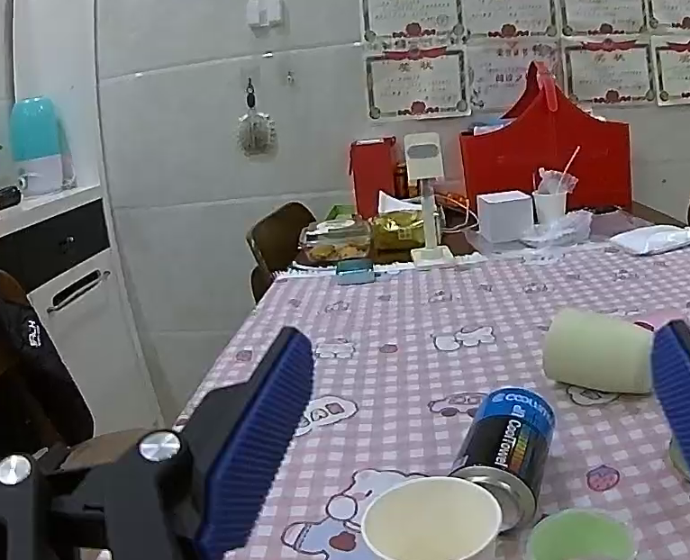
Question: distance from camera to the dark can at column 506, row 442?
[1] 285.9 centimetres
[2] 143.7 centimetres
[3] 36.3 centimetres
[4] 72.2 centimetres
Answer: [3] 36.3 centimetres

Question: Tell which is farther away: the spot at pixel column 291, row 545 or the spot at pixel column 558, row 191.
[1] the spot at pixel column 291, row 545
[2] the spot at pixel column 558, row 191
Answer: [2] the spot at pixel column 558, row 191

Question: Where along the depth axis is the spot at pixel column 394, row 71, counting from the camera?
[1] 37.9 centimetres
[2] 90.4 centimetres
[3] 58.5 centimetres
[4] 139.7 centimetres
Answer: [4] 139.7 centimetres

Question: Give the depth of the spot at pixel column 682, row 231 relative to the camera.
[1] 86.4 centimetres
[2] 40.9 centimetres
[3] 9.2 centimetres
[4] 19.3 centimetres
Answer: [1] 86.4 centimetres

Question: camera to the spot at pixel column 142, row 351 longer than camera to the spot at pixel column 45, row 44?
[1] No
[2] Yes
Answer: [2] Yes

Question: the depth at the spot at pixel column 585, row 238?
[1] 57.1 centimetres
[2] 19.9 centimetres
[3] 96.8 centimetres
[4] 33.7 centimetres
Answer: [3] 96.8 centimetres

